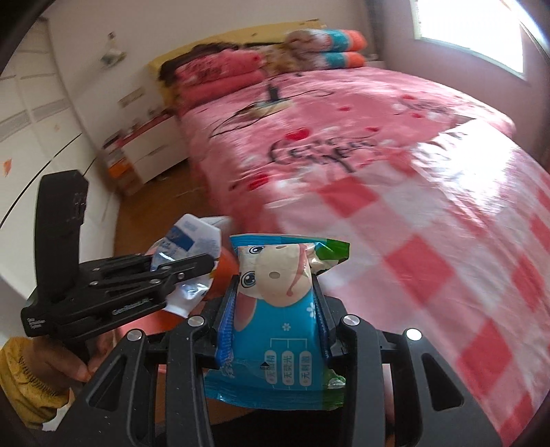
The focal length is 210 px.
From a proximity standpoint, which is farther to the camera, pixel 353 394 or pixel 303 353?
pixel 303 353

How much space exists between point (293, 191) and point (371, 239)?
21.8cm

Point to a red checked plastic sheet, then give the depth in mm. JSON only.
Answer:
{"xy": [447, 240], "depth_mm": 157}

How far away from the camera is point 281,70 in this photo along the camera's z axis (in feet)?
4.67

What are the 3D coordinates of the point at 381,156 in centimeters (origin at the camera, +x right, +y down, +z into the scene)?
(23.5, -16.0, 41.6)

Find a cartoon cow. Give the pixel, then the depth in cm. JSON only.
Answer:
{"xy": [278, 286], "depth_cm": 9.5}

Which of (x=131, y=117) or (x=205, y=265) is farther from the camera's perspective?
(x=131, y=117)

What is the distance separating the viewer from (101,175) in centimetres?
134.8

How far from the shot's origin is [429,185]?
0.20m

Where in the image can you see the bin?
(225, 266)

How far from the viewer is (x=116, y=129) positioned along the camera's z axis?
1.39 metres

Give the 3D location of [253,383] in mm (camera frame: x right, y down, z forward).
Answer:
(-10, 67, 73)

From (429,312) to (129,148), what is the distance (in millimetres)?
1863

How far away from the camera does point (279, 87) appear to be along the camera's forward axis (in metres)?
1.09

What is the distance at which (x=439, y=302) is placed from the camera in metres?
0.13

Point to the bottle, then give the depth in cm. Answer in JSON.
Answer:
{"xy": [187, 240], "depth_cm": 17.5}

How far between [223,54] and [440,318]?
1.72 m

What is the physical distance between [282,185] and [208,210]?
33.30 inches

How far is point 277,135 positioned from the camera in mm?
593

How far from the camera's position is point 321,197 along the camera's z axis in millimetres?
231
